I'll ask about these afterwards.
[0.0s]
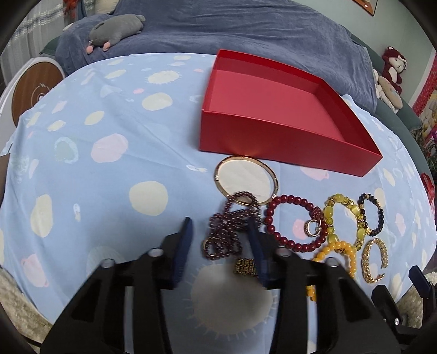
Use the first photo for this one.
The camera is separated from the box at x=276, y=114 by 22.6 centimeters.
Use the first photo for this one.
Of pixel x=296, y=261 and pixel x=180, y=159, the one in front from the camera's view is pixel x=296, y=261.
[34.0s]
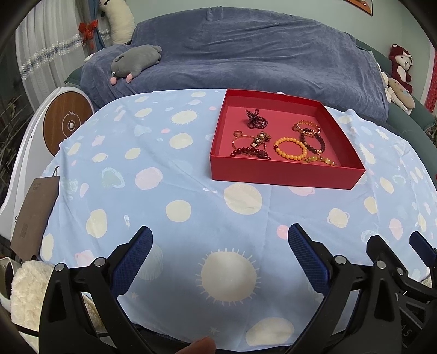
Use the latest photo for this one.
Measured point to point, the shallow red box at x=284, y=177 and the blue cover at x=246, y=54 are 113.7 centimeters apart.
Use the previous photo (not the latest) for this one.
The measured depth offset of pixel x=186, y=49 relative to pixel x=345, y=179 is 46.0 centimeters.
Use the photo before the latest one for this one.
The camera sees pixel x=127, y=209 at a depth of 12.1 centimeters.
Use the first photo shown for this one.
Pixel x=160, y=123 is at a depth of 18.2 centimeters.
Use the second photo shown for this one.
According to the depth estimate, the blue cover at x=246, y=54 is 94.7 centimeters from the camera.
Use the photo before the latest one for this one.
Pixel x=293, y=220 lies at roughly 13.7 centimeters from the camera.
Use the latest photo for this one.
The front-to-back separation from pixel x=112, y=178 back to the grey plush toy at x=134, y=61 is 55.4 centimeters.
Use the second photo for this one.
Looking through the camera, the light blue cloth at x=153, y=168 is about 26.0 centimeters away.
